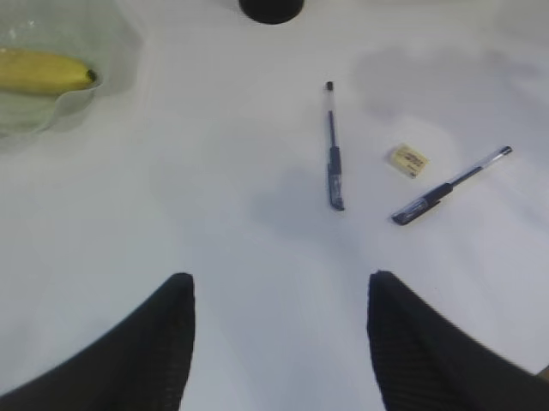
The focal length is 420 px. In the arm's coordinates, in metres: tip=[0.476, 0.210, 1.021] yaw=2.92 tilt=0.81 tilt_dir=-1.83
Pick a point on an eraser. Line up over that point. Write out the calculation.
Eraser: at (410, 162)
Spot straight below the gripper: (264, 358)
Gap right in the image ≈ 0.140 m
Gap up in the image ≈ 0.182 m
Image right, in the arm's axes = (cos(yaw), sin(yaw)) = (cos(2.92), sin(2.92)) = (-0.976, 0.220)
Image up, in the arm's axes = (-sin(yaw), cos(yaw)) = (-0.220, -0.976)
Move = gap right × image right + gap up × image up = 0.140 × (-0.976, 0.220) + 0.182 × (-0.220, -0.976) = (-0.177, -0.147) m
New position = tip + move = (0.476, 0.210) + (-0.177, -0.147) = (0.299, 0.063) m
Length of the move = √((-0.177)² + (-0.147)²) = 0.230 m
Lined up before the move (within 0.02 m)? 0.230 ≥ 0.02, so no
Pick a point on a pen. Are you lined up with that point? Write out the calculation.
Pen: at (420, 205)
Spot straight below the gripper: (264, 358)
Gap right in the image ≈ 0.146 m
Gap up in the image ≈ 0.136 m
Image right, in the arm's axes = (cos(yaw), sin(yaw)) = (cos(2.92), sin(2.92)) = (-0.976, 0.220)
Image up, in the arm's axes = (-sin(yaw), cos(yaw)) = (-0.220, -0.976)
Move = gap right × image right + gap up × image up = 0.146 × (-0.976, 0.220) + 0.136 × (-0.220, -0.976) = (-0.172, -0.101) m
New position = tip + move = (0.476, 0.210) + (-0.172, -0.101) = (0.304, 0.109) m
Length of the move = √((-0.172)² + (-0.101)²) = 0.199 m
Lined up (within 0.02 m)? 0.199 ≥ 0.02, so no
